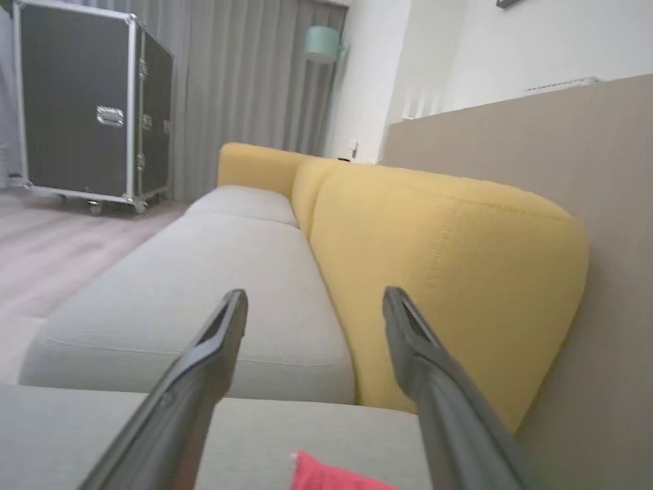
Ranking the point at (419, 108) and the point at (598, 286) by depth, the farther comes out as the point at (419, 108).
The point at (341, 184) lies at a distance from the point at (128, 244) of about 141.5cm.
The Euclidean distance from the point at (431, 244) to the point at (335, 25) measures 346.9cm.
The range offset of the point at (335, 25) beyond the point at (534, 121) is 253.5cm.
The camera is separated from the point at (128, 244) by 188.3cm.
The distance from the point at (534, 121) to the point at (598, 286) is 39.9cm.
